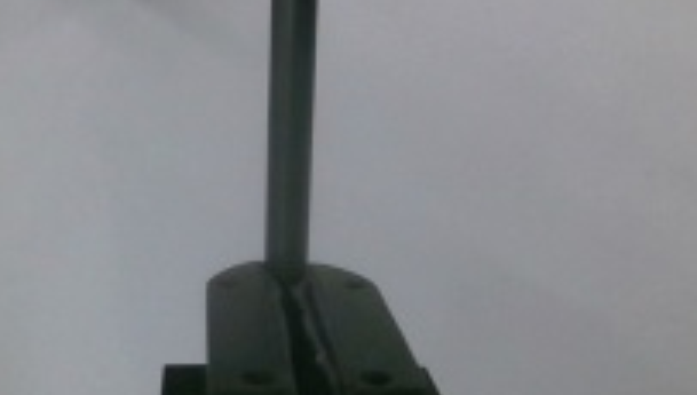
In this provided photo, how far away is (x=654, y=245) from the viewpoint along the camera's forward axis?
0.669 feet

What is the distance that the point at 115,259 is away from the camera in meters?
0.204

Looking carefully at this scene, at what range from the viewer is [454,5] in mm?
254

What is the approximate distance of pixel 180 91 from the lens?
238 millimetres

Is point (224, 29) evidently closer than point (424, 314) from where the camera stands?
No

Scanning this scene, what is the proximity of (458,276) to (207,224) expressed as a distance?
0.228 feet

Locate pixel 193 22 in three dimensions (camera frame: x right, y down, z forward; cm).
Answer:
(-5.3, -5.9, 25.4)

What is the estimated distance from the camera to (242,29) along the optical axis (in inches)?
9.90

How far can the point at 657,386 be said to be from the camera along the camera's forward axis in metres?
0.183

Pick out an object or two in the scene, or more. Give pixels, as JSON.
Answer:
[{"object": "stick", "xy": [290, 77]}]

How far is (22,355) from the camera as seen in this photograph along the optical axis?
18.7cm

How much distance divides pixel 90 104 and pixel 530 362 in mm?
153

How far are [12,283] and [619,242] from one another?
0.539 feet

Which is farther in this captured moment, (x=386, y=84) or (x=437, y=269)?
(x=386, y=84)

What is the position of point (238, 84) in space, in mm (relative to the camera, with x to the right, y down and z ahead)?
(-35, -36, 238)

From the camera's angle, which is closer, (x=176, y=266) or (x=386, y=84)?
(x=176, y=266)

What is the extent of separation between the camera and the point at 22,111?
0.235m
